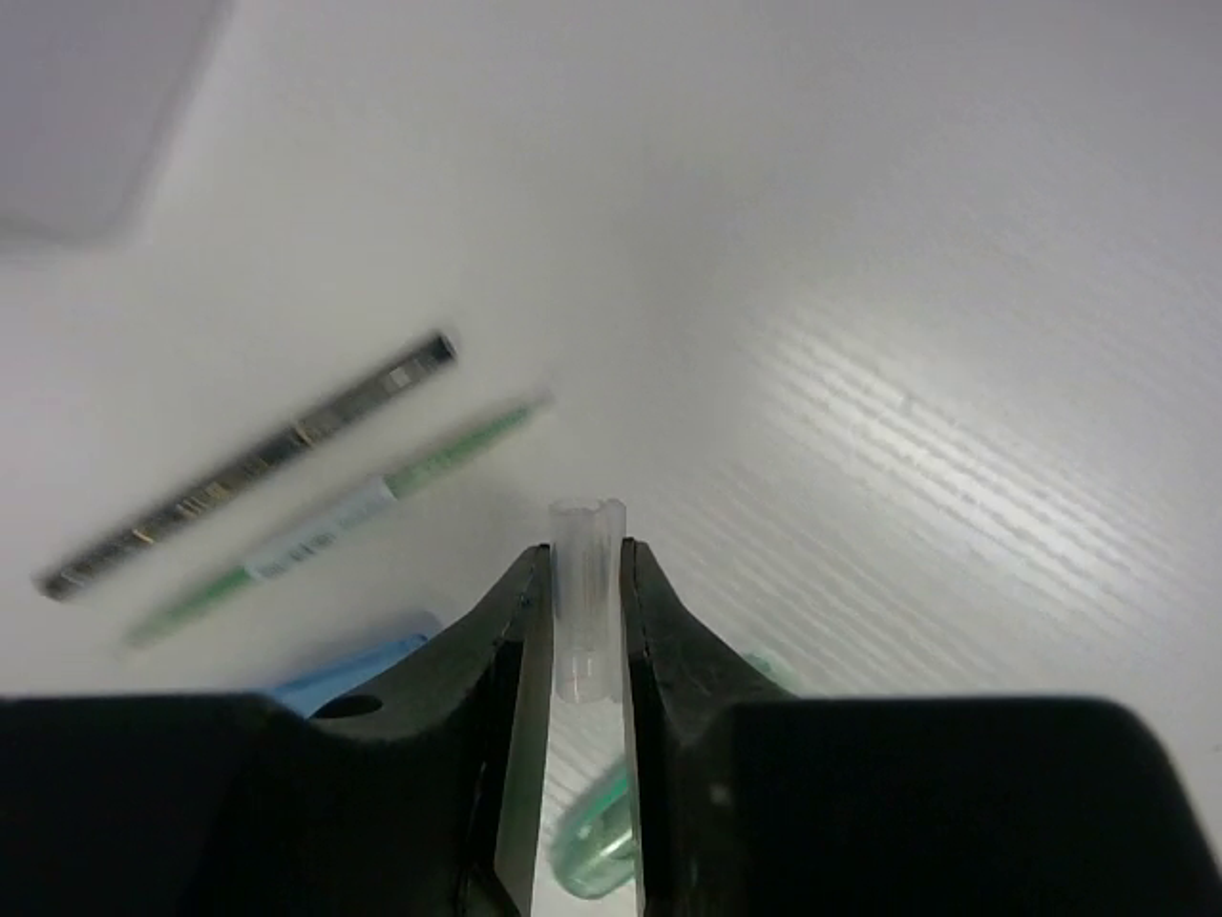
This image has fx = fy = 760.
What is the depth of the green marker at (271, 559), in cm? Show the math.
Physical size ≈ 14.6 cm
Edges: (128, 645), (537, 402)
Size in the image = √((537 - 128)² + (645 - 402)²) = 476 px
Distance = focal length · physical size / size in the image = 760 · 14.6 / 476 = 23.3 cm
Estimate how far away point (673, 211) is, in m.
0.221
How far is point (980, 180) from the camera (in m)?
0.216
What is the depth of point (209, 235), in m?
0.229
